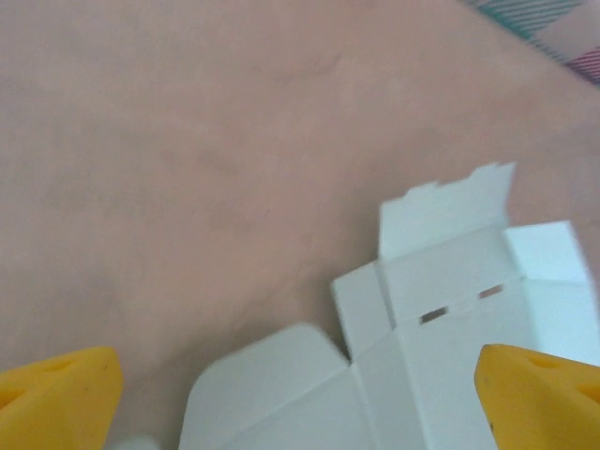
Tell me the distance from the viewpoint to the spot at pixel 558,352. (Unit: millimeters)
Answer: Close to 239 mm.
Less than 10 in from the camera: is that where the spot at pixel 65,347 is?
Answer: yes
